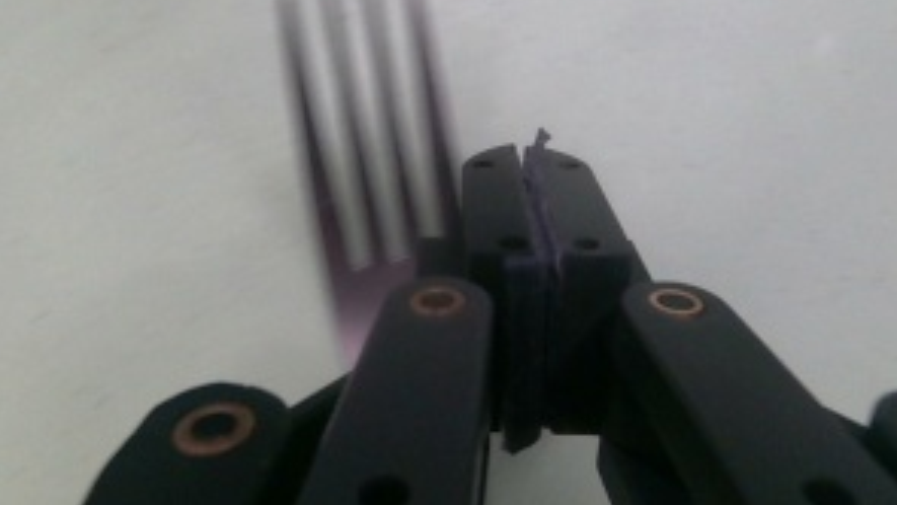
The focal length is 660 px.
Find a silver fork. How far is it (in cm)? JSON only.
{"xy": [387, 193], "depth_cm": 10.6}
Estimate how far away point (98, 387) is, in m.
0.098
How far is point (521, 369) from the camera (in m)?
0.085
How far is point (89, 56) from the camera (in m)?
0.101
